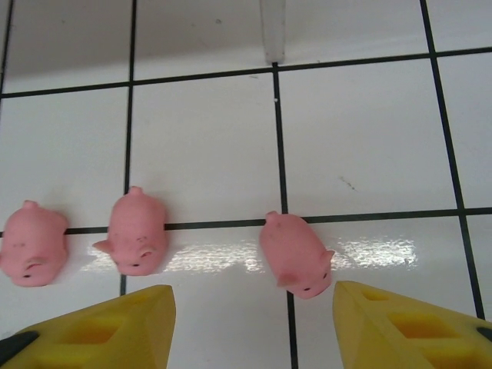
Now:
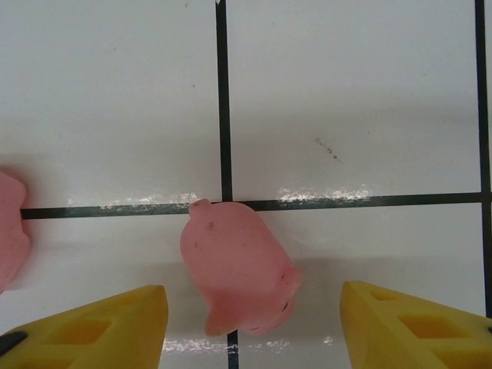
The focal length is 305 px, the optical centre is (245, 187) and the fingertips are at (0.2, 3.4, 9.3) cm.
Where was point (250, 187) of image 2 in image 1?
[301, 210]
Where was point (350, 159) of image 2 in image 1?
[363, 189]
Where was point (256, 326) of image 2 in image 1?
[308, 286]
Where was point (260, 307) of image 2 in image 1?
[309, 272]
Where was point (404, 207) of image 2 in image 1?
[403, 220]
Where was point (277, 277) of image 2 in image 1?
[318, 256]
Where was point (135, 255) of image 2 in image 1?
[231, 250]
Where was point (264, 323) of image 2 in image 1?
[312, 283]
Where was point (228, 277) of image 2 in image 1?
[290, 254]
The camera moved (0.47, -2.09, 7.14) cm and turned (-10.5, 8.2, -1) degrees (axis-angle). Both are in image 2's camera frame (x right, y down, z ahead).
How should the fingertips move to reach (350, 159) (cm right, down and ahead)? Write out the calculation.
Match in image 1: (363, 189)
Lens distortion: small
Corrected for the turn = (363, 189) rotated by (10.5, -8.2, 1) degrees = (317, 135)
Parallax in x = 317 − 350 = -33 px
Pixels from centre = 317 − 245 = 72 px
Depth = (focal length × move right − pixels from centre × move ahead) ÷ parallax = (305 × 0.47 − 72 × 7.14) ÷ (-33) = (143.35 − 514.08) ÷ (-33) = -370.73 ÷ (-33) = 11.2 cm
Right of the camera = (x − centre x) × depth ÷ focal length = (350 − 245) × 11.2 ÷ 305 = 3.9 cm
Down from the camera = (y − centre y) × depth ÷ focal length = (159 − 187) × 11.2 ÷ 305 = -1.0 cm
From the fingertips = (right, down, depth) − fingertips = (3.9, -1.0, 11.2) − (0.2, 3.4, 9.3) = (3.7, -4.4, 1.9) cm
Between the fingers? no
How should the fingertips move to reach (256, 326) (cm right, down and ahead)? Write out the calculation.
Match in image 1: (308, 286)
Lens distortion: small
Corrected for the turn = (308, 286) rotated by (10.5, -8.2, 1) degrees = (261, 226)
Parallax in y = 226 − 326 = -100 px
Pixels from centre = 226 − 187 = 39 px
Depth = (focal length × move down − pixels from centre × move ahead) ÷ parallax = (305 × (-2.09) − 39 × 7.14) ÷ (-100) = (-637.45 − 278.46) ÷ (-100) = -915.91 ÷ (-100) = 9.2 cm
Right of the camera = (x − centre x) × depth ÷ focal length = (256 − 245) × 9.2 ÷ 305 = 0.3 cm
Down from the camera = (y − centre y) × depth ÷ focal length = (326 − 187) × 9.2 ÷ 305 = 4.2 cm
From the fingertips = (right, down, depth) − fingertips = (0.3, 4.2, 9.2) − (0.2, 3.4, 9.3) = (0.1, 0.8, -0.1) cm
Between the fingers? yes
